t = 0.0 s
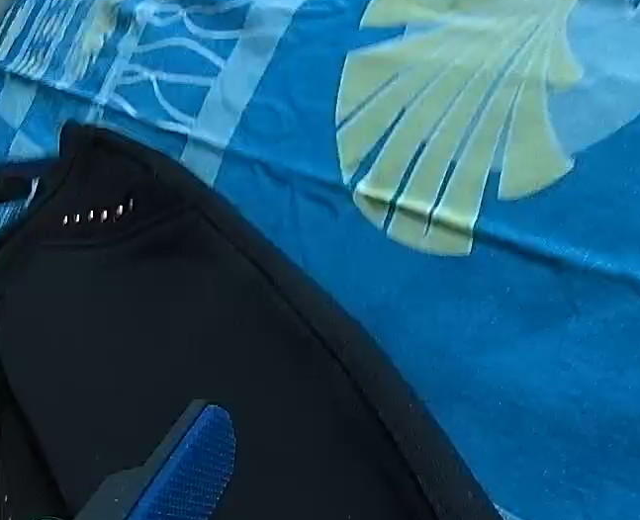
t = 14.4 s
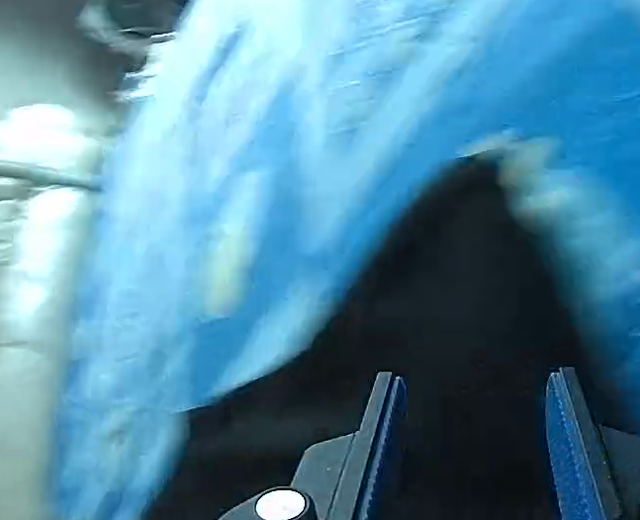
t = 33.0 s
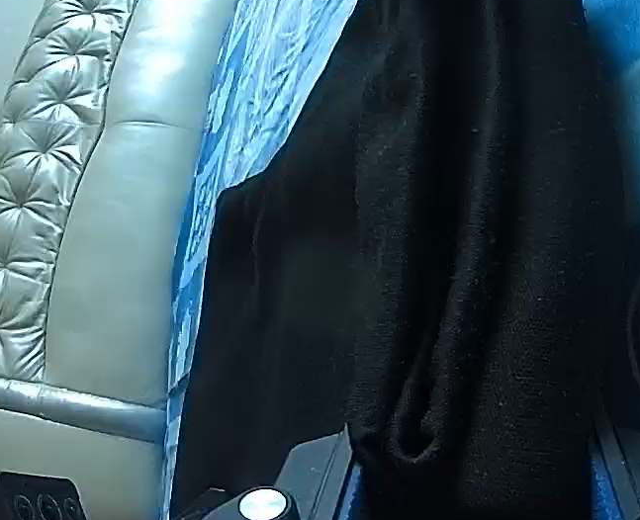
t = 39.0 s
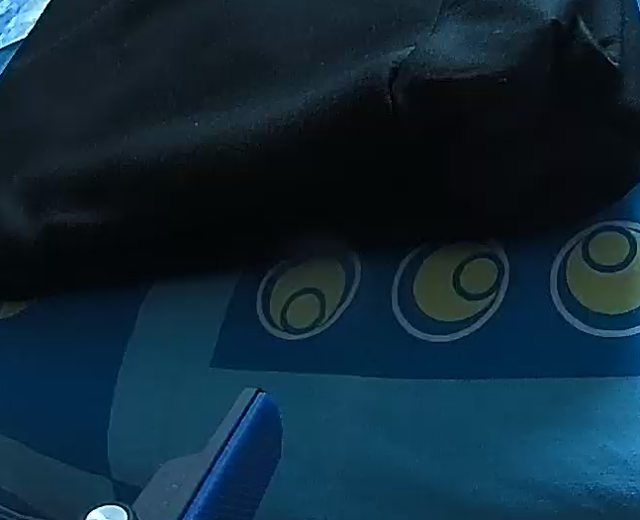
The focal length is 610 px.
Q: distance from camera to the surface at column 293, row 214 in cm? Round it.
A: Looks like 18 centimetres.
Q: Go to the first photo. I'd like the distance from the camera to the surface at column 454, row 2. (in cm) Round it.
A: 17 centimetres or so.
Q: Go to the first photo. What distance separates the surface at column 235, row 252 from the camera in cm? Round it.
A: Estimated at 20 centimetres.
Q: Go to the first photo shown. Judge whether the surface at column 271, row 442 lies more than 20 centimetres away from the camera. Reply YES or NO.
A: NO
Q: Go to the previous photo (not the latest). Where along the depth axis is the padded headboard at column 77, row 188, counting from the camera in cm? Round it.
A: Estimated at 127 centimetres.
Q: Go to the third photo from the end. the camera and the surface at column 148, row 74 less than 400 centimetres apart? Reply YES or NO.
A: YES
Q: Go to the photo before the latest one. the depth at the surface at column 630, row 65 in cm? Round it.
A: Around 14 centimetres.
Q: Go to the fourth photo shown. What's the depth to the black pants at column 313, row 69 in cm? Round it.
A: I'd estimate 18 centimetres.
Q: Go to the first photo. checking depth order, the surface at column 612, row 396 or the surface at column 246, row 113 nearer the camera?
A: Looks like the surface at column 612, row 396.
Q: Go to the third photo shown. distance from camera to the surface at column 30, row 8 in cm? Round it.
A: Approximately 170 centimetres.
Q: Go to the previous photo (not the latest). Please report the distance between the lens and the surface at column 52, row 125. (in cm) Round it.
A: Estimated at 133 centimetres.
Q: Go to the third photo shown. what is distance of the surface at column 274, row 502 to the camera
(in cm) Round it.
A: 9 centimetres.
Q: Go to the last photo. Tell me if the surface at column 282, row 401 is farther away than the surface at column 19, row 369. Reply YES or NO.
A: NO
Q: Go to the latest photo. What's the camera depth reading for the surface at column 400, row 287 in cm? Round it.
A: About 17 centimetres.
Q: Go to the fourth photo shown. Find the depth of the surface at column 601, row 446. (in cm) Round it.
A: The camera is 13 centimetres from the surface at column 601, row 446.
